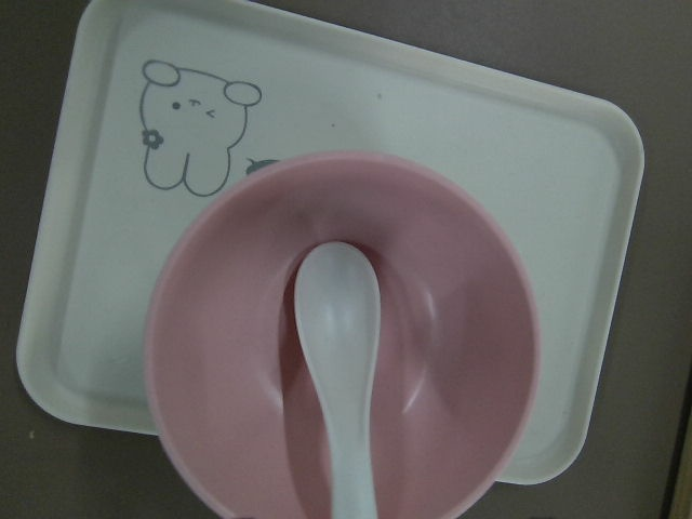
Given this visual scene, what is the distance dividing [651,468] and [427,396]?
18.6 centimetres

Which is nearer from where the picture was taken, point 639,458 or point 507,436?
point 507,436

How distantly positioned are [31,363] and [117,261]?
63mm

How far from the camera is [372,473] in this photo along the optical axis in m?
0.212

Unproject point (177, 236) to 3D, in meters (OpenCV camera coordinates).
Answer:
(-0.087, -0.011, 0.256)

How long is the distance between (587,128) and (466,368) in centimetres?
16.8

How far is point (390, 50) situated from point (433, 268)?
123 millimetres

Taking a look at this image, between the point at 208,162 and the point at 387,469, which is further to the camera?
the point at 208,162

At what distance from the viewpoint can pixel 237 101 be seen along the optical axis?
10.15 inches

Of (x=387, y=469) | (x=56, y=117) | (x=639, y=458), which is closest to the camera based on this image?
(x=387, y=469)

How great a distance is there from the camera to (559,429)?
0.296 metres

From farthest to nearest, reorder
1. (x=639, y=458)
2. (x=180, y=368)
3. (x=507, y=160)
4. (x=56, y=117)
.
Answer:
(x=639, y=458)
(x=507, y=160)
(x=56, y=117)
(x=180, y=368)

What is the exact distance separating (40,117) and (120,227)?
0.214 feet

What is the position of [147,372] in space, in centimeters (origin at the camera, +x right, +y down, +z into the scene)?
(-6.5, 3.7, 16.3)

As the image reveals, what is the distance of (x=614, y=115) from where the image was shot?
0.938ft

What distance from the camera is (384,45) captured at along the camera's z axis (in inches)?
10.37

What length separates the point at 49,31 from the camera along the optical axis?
243 millimetres

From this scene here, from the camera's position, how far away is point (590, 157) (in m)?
0.291

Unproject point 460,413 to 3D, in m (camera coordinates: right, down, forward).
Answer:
(0.048, 0.066, 0.211)

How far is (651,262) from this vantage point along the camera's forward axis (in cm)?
30.7

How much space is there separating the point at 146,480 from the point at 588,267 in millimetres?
272

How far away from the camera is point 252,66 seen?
0.258 m

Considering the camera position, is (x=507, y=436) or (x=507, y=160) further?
(x=507, y=160)
